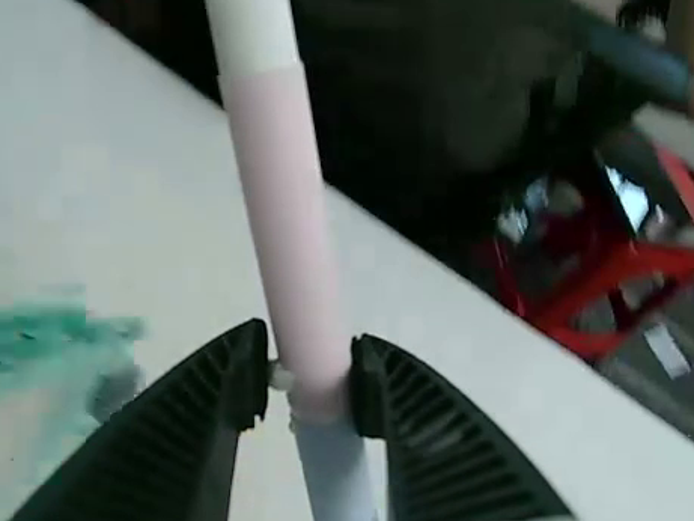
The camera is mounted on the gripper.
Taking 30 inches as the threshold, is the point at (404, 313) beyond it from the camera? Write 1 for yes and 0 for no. 0
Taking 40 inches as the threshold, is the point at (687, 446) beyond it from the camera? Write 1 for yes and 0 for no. 0
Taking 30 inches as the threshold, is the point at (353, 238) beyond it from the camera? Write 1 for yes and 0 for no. 0
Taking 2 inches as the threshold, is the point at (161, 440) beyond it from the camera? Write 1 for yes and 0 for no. 1
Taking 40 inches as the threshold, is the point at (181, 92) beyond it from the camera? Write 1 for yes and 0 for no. 0
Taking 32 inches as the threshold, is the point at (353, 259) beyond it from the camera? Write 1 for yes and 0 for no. 0
